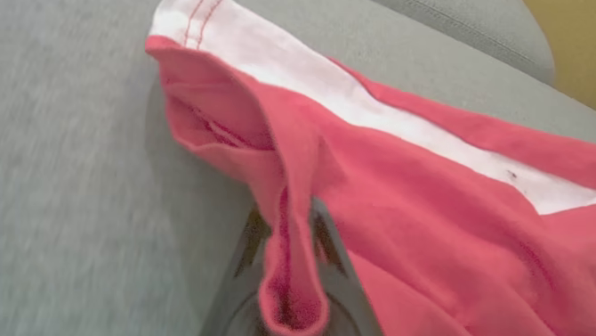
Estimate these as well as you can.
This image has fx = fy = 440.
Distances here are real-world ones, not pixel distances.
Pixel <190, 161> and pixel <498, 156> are 15.7 cm apart.
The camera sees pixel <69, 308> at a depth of 10.2 cm.
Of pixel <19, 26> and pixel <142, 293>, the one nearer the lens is pixel <142, 293>.
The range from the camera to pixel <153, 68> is 16.1 cm.
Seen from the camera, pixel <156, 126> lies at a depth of 14.5 cm.
